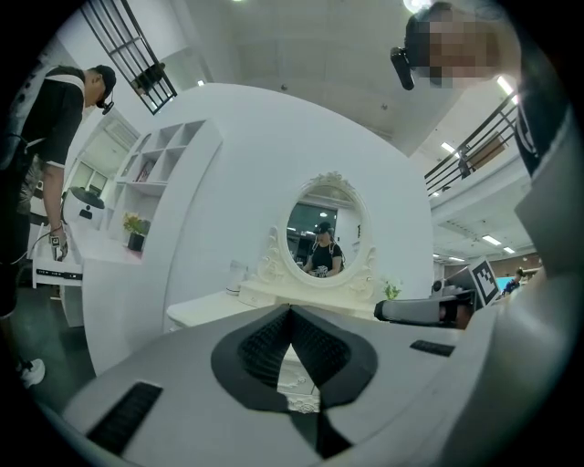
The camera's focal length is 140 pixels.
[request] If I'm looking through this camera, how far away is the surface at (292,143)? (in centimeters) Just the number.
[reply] 101.1
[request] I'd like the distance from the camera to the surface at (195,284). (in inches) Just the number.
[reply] 29.9
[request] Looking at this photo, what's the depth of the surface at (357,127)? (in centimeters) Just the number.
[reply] 108.4
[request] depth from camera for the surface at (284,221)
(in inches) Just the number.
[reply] 30.8
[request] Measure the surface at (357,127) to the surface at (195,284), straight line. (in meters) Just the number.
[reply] 1.903
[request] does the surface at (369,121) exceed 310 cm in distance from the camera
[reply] yes
